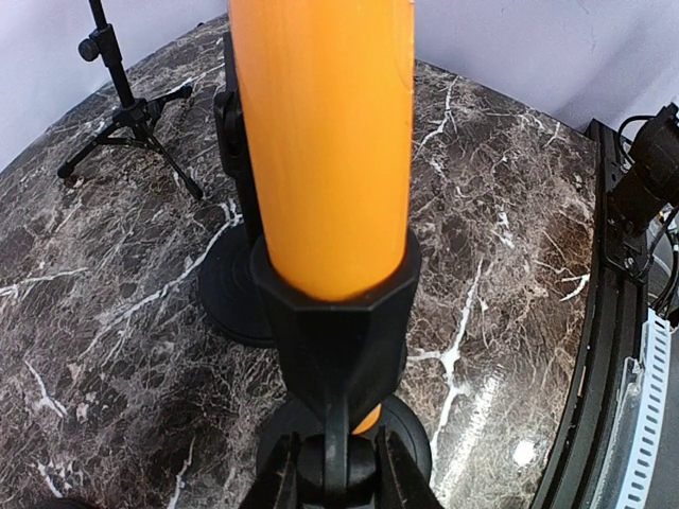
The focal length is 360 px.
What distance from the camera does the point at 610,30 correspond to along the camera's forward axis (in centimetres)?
34.6

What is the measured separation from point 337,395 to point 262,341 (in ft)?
0.61

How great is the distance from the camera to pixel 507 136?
1.347 ft

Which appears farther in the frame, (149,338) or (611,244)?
(611,244)

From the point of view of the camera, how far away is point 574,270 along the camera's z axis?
0.31 metres

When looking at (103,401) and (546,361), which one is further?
(546,361)

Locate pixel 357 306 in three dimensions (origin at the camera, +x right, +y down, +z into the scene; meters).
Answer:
(0.005, 0.010, 0.070)

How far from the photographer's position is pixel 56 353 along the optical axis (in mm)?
242

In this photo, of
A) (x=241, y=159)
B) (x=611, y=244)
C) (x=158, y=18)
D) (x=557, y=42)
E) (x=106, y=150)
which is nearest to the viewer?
(x=241, y=159)

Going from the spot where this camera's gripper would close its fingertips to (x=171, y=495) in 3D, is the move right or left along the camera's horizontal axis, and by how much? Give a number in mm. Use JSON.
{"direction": "left", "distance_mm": 113}

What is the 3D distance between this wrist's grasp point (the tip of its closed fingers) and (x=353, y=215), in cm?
6.8

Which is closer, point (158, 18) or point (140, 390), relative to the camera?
point (140, 390)

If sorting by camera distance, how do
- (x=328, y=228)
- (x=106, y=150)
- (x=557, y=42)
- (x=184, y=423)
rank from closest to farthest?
1. (x=328, y=228)
2. (x=184, y=423)
3. (x=106, y=150)
4. (x=557, y=42)

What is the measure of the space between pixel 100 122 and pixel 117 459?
0.41 metres

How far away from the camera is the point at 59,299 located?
26.8 centimetres

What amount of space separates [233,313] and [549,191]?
14.05 inches

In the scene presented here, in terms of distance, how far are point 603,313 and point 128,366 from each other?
0.42 meters

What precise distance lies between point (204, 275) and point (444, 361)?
19.8 cm

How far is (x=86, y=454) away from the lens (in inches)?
8.01

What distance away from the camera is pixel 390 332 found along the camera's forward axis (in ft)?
0.26

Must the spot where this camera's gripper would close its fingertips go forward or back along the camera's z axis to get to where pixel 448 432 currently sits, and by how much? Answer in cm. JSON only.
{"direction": "forward", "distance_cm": 13.8}

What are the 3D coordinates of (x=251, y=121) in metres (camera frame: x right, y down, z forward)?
(-0.014, -0.023, 0.060)

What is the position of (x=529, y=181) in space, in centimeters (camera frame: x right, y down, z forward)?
(22.8, -8.4, 36.7)

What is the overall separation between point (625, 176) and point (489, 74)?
0.990 feet

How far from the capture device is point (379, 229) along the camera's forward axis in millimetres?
66

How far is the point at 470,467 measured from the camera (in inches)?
8.51

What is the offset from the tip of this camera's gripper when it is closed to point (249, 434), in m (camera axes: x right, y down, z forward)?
(-0.058, 0.069, 0.134)
